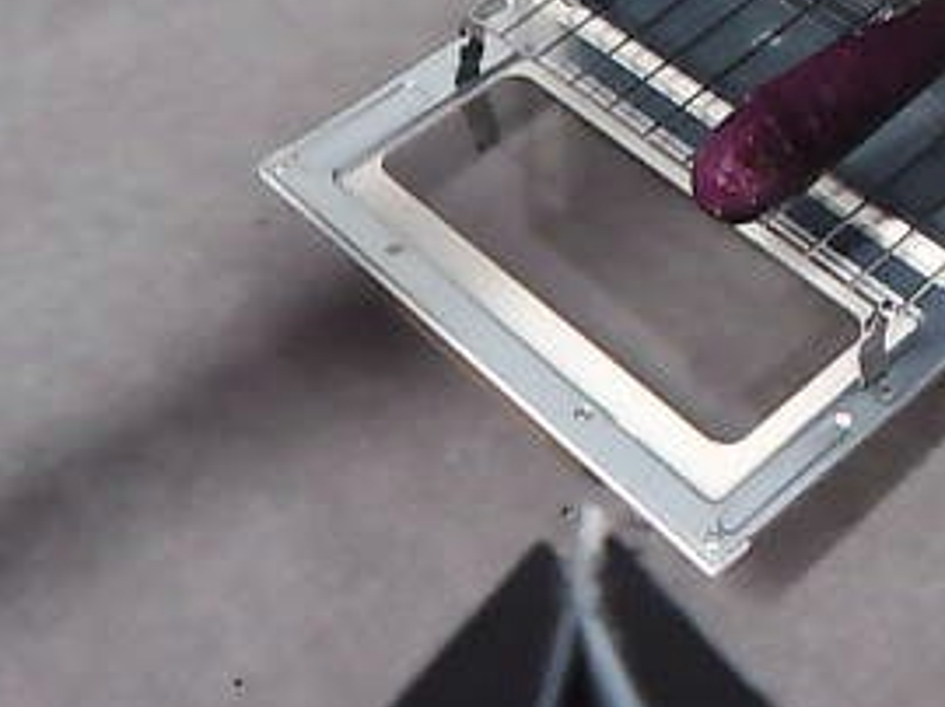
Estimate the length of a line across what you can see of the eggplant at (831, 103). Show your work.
Real size ≈ 3.7 cm
Endpoints: (799, 65), (860, 137)
Apparent size = √((860 − 799)² + (137 − 65)²) = 94 px
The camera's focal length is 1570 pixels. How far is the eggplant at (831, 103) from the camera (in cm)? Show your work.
Distance from the camera = focal length × real size ÷ apparent size = 1570 × 3.7 ÷ 94 = 61.8 cm
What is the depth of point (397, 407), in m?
0.681
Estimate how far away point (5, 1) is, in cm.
85.0
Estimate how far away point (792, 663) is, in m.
0.599
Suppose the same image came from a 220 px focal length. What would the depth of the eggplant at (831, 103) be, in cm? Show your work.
Distance from the camera = focal length × real size ÷ apparent size = 220 × 3.7 ÷ 94 = 8.7 cm
